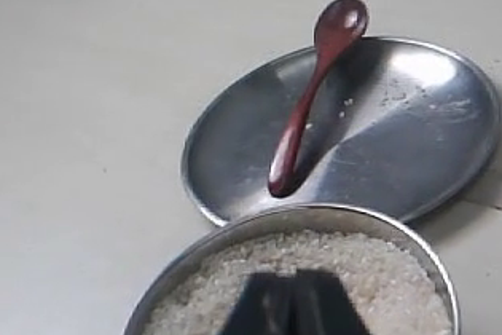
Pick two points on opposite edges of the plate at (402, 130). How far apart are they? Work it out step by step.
Physical size ≈ 20.0 cm
Edge pixels: (189, 132), (500, 127)
Size in the image = √((500 − 189)² + (132 − 127)²) = 311 px
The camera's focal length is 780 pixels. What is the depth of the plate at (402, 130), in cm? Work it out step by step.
Depth = focal length × physical size / size in the image = 780 × 20.0 / 311 = 50.2 cm
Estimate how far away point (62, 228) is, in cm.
50.6
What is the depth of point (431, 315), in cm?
31.0
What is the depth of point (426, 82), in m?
0.526
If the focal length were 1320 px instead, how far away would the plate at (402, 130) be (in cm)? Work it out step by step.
Depth = focal length × physical size / size in the image = 1320 × 20.0 / 311 = 84.9 cm
